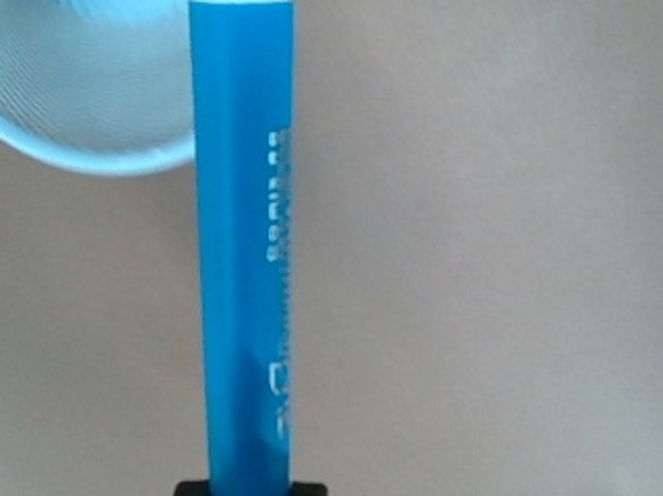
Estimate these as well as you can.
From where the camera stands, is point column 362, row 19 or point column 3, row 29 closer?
point column 3, row 29
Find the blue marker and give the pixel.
column 246, row 282
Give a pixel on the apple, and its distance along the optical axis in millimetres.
I can't tell, because I don't see any apple.
